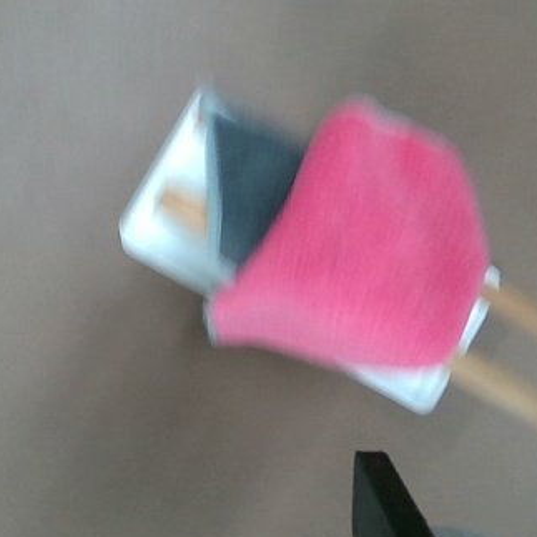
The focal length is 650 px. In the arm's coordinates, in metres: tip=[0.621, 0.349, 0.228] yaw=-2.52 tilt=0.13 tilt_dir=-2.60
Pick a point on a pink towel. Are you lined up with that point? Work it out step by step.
Pink towel: pixel (363, 275)
Where the gripper would land: (140, 284)
Error right in the image: about 0.091 m
Error up in the image: about 0.026 m
Image right, in the arm's axes = (cos(yaw), sin(yaw)) = (cos(-2.52), sin(-2.52)) = (-0.813, -0.582)
Image up, in the arm's axes = (-sin(yaw), cos(yaw)) = (0.582, -0.813)
Move = error right * image right + error up * image up = 0.091 * (-0.813, -0.582) + 0.026 * (0.582, -0.813) = (-0.059, -0.074) m
Target = tip + move = (0.621, 0.349) + (-0.059, -0.074) = (0.562, 0.275) m
Distance to move = sqrt((-0.059)^2 + (-0.074)^2) = 0.095 m
Lined up (within 0.02 m)? 0.095 >= 0.02, so no
